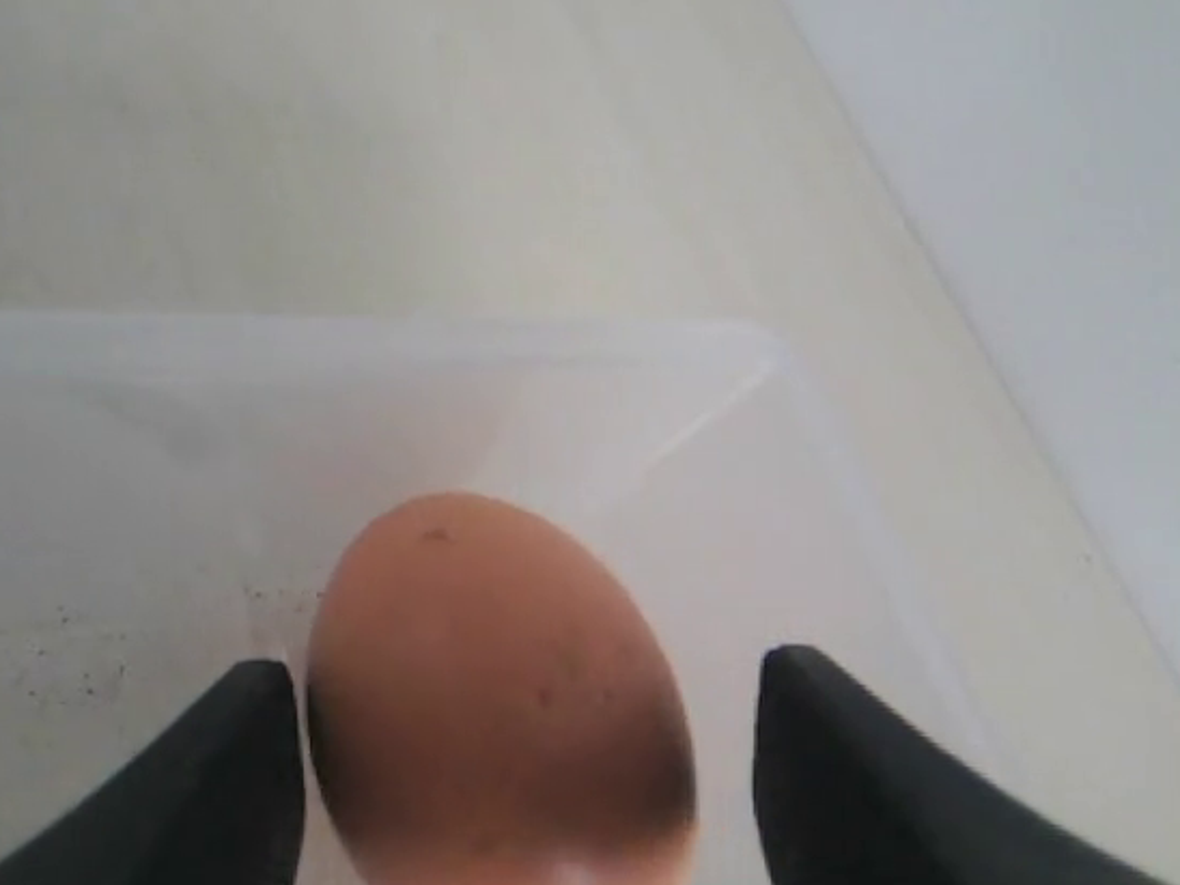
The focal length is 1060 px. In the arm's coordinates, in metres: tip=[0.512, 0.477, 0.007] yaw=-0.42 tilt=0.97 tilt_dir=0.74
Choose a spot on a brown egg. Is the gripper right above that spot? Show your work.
Brown egg: pixel (502, 746)
Spot straight below the gripper: (525, 734)
Gap right in the image ≈ -0.009 m
Gap up in the image ≈ -0.004 m
Image right, in the arm's axes = (cos(yaw), sin(yaw)) = (cos(-0.42), sin(-0.42)) = (0.913, -0.408)
Image up, in the arm's axes = (-sin(yaw), cos(yaw)) = (0.408, 0.913)
Move = gap right × image right + gap up × image up = -0.009 × (0.913, -0.408) + (-0.004) × (0.408, 0.913) = (-0.010, 0.000) m
Target = tip + move = (0.512, 0.477) + (-0.010, 0.000) = (0.502, 0.477) m
Length of the move = √((-0.010)² + 0.000²) = 0.010 m
Lined up (within 0.02 m)? 0.010 < 0.02, so yes
